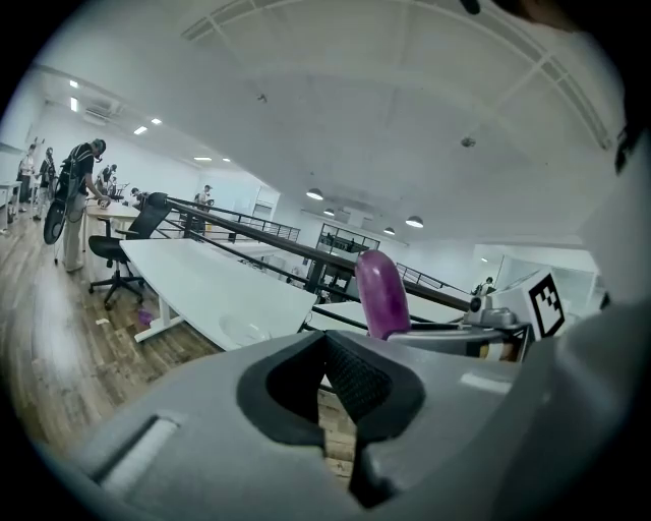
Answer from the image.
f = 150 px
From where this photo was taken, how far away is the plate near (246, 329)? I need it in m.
Around 0.463 m
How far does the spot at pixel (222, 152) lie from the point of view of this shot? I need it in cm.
Around 247.8 cm
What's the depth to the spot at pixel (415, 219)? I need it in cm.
Around 402.6 cm
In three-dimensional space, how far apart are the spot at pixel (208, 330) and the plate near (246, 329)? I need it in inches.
Around 5.0 in
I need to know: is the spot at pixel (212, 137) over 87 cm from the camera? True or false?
True
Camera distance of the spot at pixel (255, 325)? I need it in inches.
Around 19.8 in
